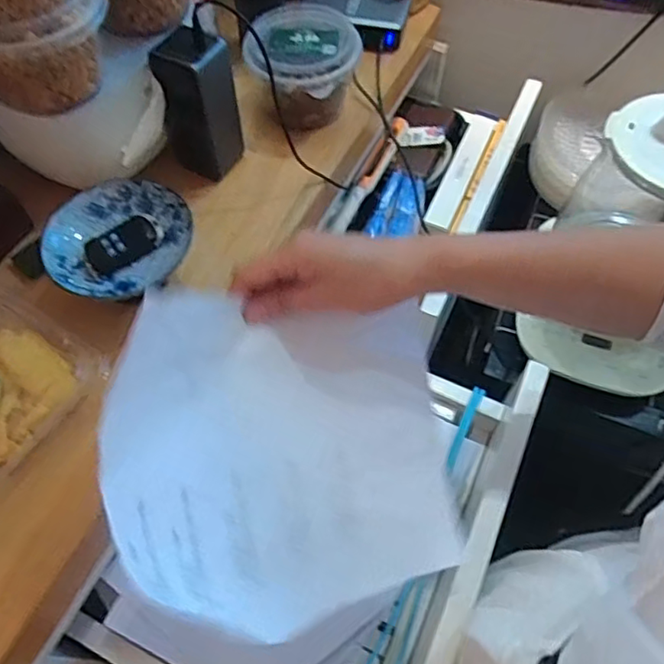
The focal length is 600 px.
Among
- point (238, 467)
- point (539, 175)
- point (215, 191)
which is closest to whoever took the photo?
point (238, 467)

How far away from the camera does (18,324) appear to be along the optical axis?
469 millimetres

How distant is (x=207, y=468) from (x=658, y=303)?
296 millimetres

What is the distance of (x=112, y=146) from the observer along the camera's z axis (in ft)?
1.739

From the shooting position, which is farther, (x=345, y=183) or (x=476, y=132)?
(x=476, y=132)

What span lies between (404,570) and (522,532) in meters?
0.386

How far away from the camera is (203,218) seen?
567 millimetres

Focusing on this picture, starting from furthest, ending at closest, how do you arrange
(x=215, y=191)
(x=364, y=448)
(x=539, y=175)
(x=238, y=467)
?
1. (x=539, y=175)
2. (x=215, y=191)
3. (x=364, y=448)
4. (x=238, y=467)

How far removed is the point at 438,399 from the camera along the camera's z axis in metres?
0.611

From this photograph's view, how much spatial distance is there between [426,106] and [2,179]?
52.6 centimetres

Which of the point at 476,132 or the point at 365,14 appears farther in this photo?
the point at 476,132

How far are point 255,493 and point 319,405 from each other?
2.98 inches

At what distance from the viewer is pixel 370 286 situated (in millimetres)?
387

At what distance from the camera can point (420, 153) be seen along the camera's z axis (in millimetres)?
750

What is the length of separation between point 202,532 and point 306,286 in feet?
0.527

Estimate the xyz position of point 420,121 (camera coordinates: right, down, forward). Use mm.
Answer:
(116, -276, 776)

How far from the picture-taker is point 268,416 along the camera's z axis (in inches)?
15.47

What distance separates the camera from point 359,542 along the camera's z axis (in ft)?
1.341

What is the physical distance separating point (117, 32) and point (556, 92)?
56.2 centimetres

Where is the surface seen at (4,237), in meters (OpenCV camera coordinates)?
(-0.289, -0.084, 0.519)

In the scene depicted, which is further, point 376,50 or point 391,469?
point 376,50

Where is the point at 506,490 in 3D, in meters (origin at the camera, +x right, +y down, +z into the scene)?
(0.141, 0.128, 0.491)

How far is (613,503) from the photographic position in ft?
2.386
